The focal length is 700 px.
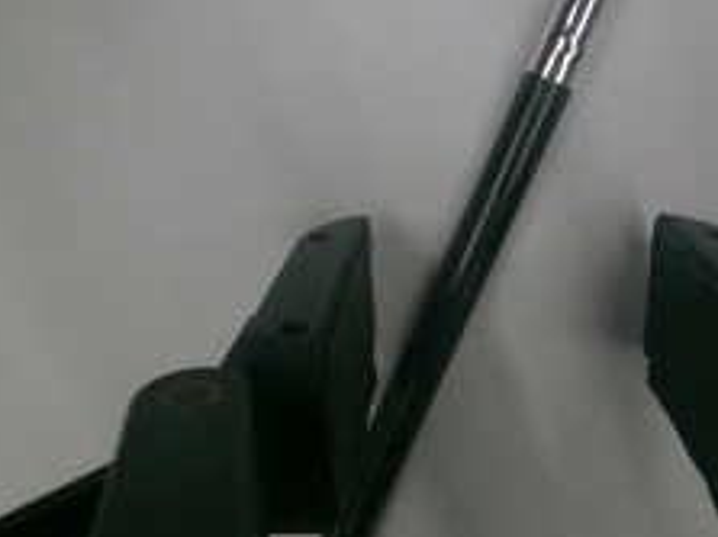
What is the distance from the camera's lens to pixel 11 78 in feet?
0.390

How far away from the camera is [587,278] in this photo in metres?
0.109

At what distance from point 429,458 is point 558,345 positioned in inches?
1.12

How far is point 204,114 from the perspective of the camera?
115 mm

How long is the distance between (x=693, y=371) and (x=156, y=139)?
0.088 metres

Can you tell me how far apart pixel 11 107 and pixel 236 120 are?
1.46 inches

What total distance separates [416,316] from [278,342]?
1.84 inches

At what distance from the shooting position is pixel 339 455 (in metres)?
0.076

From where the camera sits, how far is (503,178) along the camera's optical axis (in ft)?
0.345

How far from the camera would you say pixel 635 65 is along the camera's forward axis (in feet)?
0.338

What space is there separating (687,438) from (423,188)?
5.4 centimetres

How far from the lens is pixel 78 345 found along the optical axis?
124 mm

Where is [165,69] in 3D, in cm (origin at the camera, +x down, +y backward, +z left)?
(-3.2, -11.5, 3.0)

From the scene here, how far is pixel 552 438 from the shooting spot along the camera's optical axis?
0.114 meters

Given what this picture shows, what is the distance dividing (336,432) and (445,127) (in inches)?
2.18

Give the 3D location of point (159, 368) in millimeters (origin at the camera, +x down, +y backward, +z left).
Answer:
(16, -123, 32)

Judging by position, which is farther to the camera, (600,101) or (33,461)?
(33,461)

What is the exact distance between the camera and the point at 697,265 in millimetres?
78

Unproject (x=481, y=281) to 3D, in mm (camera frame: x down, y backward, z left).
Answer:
(2, -109, -19)
